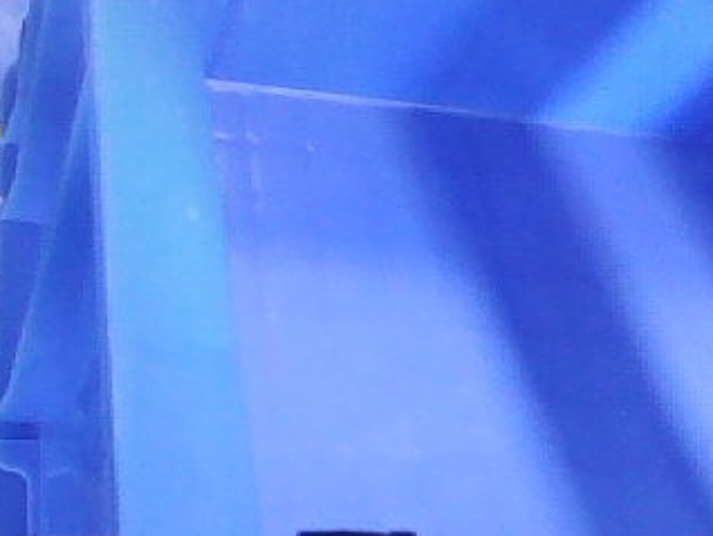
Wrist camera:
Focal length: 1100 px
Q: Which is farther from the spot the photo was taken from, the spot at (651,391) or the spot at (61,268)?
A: The spot at (651,391).
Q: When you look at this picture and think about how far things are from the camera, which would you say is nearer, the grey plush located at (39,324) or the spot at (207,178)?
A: No grey plush in this image.
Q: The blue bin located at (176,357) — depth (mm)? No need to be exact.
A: 129 mm.
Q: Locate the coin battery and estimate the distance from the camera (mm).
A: Coin battery not found.
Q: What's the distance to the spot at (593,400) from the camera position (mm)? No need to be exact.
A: 344 mm.
